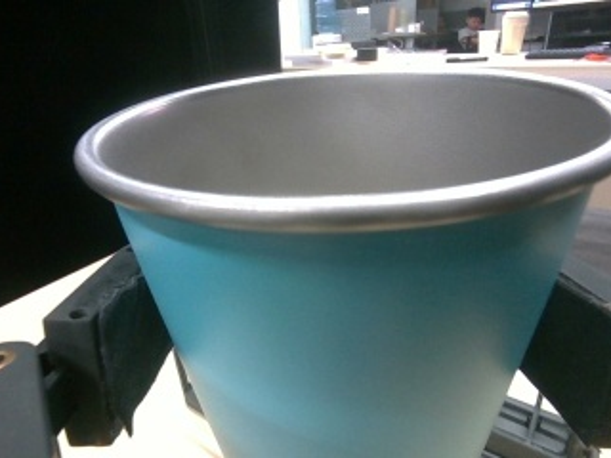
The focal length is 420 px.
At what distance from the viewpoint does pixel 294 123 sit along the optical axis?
0.395 feet

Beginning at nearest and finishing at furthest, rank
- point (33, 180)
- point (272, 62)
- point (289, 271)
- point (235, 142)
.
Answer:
point (289, 271), point (235, 142), point (33, 180), point (272, 62)

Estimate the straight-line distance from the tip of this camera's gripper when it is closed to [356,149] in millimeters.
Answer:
33

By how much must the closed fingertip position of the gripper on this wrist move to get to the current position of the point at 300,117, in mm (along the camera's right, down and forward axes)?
(-7, -39, 8)

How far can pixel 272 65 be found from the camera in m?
1.423

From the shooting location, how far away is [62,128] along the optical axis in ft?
3.134

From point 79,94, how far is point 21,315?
73.5 centimetres

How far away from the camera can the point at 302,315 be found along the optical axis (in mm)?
49

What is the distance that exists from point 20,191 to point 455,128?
1053 millimetres

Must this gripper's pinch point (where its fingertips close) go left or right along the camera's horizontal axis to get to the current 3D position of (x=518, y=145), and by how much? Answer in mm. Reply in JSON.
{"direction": "right", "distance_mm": 38}

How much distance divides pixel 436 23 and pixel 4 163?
3501mm

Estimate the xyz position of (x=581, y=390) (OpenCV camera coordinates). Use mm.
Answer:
(48, 28, 73)

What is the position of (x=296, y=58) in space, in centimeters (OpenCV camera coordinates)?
(-3.6, -70.6, 171.0)

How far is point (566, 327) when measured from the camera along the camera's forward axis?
0.076 meters

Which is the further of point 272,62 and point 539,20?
point 539,20

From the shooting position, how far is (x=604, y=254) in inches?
67.65

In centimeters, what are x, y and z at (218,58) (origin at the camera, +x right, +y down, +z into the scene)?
(-26.6, -52.4, 126.3)

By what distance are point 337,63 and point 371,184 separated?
5.455 feet

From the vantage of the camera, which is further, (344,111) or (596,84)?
(596,84)

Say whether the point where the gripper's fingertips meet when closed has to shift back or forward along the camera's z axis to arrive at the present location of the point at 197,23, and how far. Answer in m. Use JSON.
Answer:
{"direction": "forward", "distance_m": 1.051}

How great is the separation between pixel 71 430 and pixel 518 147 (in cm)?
10.0

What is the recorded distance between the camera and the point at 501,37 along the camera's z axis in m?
1.640

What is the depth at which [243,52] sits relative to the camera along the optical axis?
1.322m

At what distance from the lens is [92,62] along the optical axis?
979 millimetres

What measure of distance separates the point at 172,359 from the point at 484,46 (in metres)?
1.759

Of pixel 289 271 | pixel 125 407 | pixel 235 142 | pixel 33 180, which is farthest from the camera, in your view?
pixel 33 180

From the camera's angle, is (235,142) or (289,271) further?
(235,142)
